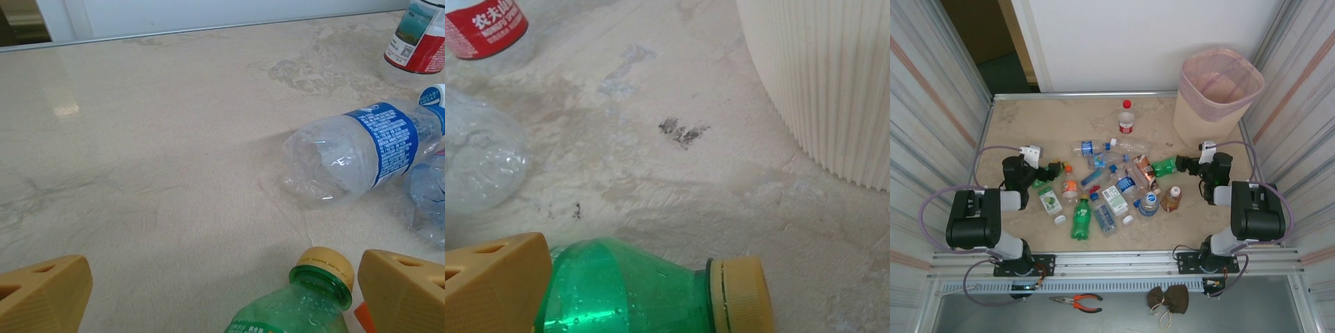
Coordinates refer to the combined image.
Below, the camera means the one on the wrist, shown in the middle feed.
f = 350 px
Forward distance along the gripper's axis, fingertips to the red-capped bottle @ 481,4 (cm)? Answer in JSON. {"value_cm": 18.9}
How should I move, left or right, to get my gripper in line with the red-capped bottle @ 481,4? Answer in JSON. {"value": "left"}
